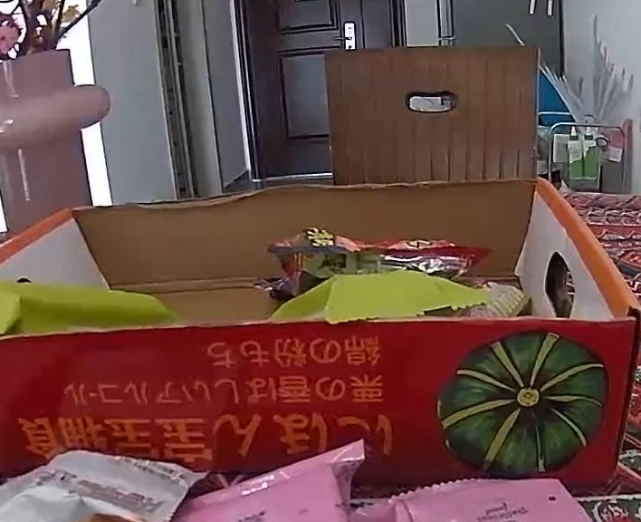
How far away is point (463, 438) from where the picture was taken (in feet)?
0.732

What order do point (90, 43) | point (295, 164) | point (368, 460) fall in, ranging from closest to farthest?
point (368, 460) < point (90, 43) < point (295, 164)

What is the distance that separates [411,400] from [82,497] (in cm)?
11.3

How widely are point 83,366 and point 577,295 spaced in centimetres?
20.5

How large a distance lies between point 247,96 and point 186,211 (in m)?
4.517

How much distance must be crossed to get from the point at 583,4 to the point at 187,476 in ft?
8.759

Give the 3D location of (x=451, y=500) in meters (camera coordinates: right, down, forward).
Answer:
(0.040, 0.072, 0.194)

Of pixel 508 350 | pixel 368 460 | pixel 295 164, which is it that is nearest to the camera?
pixel 508 350

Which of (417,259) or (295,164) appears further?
(295,164)

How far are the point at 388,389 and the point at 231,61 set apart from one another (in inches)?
176.11

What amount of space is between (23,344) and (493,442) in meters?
0.176

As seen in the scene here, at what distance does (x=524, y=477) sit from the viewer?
225 millimetres

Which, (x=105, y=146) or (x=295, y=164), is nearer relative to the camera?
(x=105, y=146)

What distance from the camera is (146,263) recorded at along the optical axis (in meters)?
0.466

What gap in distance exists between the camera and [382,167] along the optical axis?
1.246 m

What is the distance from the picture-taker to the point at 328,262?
0.303 metres

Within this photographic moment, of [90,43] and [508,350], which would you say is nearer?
[508,350]

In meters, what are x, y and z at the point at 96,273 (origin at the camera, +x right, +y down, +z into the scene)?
(-0.161, 0.004, 0.469)

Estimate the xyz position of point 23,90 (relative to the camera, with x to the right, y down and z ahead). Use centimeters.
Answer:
(-26.3, -16.6, 55.4)

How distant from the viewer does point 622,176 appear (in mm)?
1961

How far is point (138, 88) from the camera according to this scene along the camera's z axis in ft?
10.461

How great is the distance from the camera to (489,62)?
1174 millimetres

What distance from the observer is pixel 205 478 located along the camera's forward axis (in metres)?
0.239
